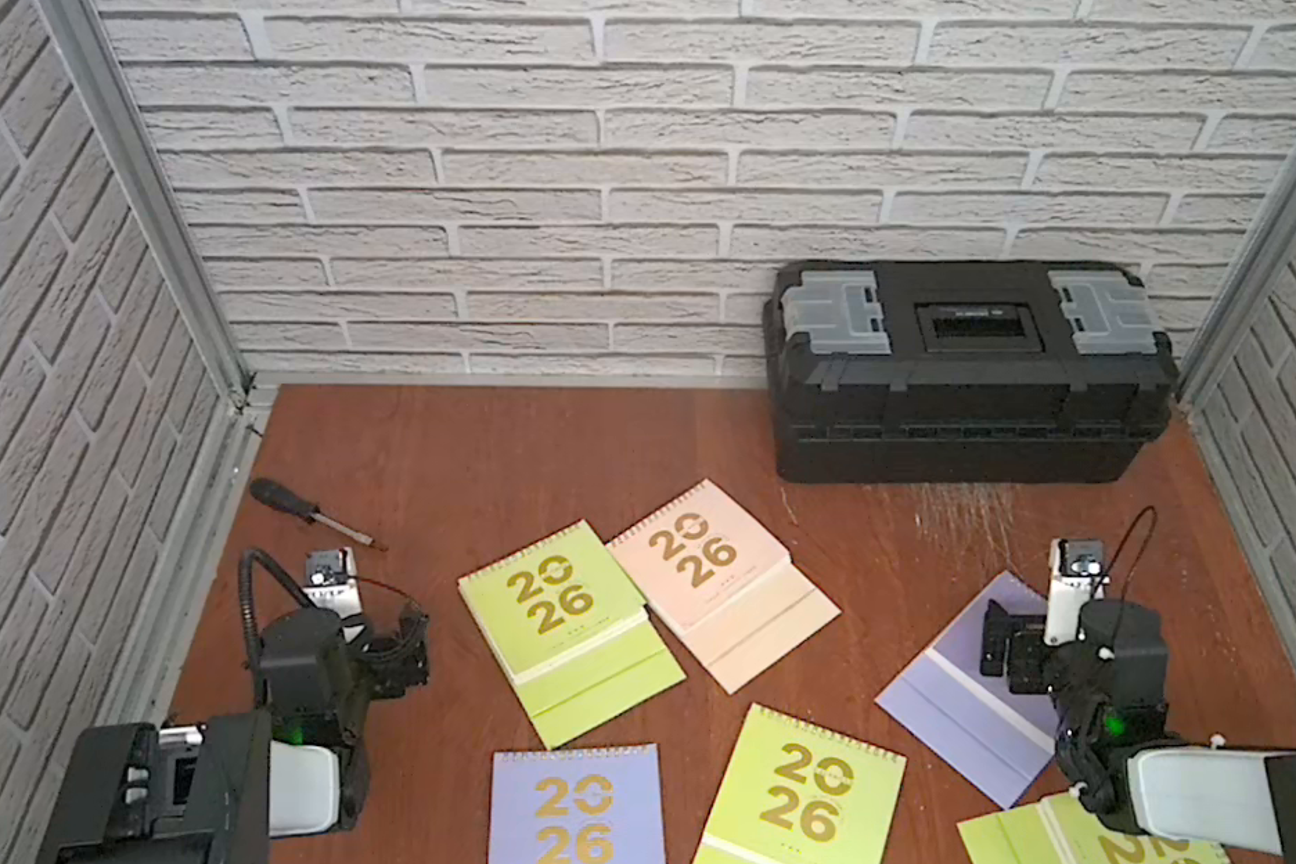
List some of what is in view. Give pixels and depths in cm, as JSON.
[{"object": "black plastic toolbox", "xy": [879, 370], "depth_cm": 101.4}, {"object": "black handled screwdriver", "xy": [274, 496], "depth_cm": 110.9}]
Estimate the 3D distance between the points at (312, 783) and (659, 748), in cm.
34.0
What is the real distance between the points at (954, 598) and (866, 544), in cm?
10.9
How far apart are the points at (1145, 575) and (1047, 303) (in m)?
0.31
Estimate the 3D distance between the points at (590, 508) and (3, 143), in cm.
62.6
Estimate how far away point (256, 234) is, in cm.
111.8
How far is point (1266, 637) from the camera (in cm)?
101.8
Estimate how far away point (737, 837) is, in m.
0.87
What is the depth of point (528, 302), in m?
1.19
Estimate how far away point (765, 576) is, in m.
1.05
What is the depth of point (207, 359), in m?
1.22
